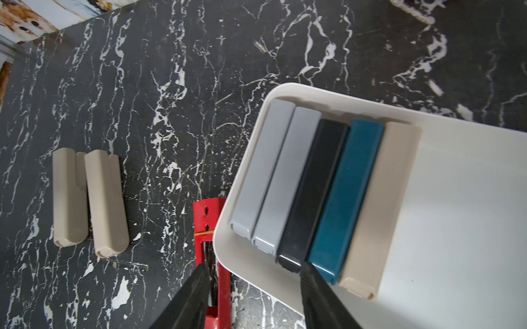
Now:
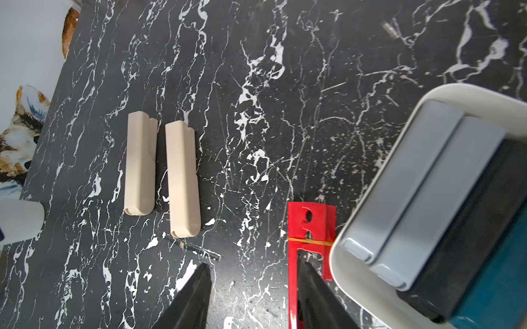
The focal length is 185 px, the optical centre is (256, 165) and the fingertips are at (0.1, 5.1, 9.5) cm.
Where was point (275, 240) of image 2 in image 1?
[191, 240]
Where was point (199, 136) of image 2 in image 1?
[123, 160]
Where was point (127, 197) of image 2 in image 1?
[56, 230]
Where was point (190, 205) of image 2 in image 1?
[113, 224]
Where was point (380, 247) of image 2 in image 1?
[254, 223]
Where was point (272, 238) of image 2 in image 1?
[188, 239]
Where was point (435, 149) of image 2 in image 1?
[280, 136]
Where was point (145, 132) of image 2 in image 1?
[71, 165]
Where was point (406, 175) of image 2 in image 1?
[264, 159]
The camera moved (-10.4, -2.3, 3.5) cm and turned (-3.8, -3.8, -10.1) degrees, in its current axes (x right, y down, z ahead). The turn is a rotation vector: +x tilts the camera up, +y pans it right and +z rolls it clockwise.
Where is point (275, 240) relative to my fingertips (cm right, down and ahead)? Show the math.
Match in image 1: (191, 240)
Lens distortion: small
With the camera's turn undone = (191, 240) rotated by (3.8, 3.8, 10.1) degrees = (195, 214)
Disparity in x = 195 − 275 = -80 px
Pixels from centre = 195 − 256 = -61 px
Depth = (focal length × move right − pixels from centre × move ahead) ÷ disparity = (185 × (-10.4) − (-61) × 3.5) ÷ (-80) = (-1924 − (-213.5)) ÷ (-80) = -1710.5 ÷ (-80) = 21.4 cm
Right of the camera ≈ 2.2 cm
Down from the camera ≈ 8.1 cm
From the fingertips = (right, down, depth) − fingertips = (2.2, 8.1, 21.4) − (0.1, 5.1, 9.5) = (2.1, 3.0, 11.9) cm
Would closing now pinch that exact spot? no
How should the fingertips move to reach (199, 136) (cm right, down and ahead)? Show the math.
Match in image 1: (123, 160)
Lens distortion: small
With the camera's turn undone = (123, 160) rotated by (3.8, 3.8, 10.1) degrees = (144, 127)
Disparity in x = 144 − 199 = -55 px
Pixels from centre = 144 − 256 = -112 px
Depth = (focal length × move right − pixels from centre × move ahead) ÷ disparity = (185 × (-10.4) − (-112) × 3.5) ÷ (-55) = (-1924 − (-392)) ÷ (-55) = -1532 ÷ (-55) = 27.9 cm
Right of the camera ≈ -8.6 cm
Down from the camera ≈ -4.2 cm
From the fingertips = (right, down, depth) − fingertips = (-8.6, -4.2, 27.9) − (0.1, 5.1, 9.5) = (-8.7, -9.3, 18.4) cm
Would closing now pinch that exact spot? no
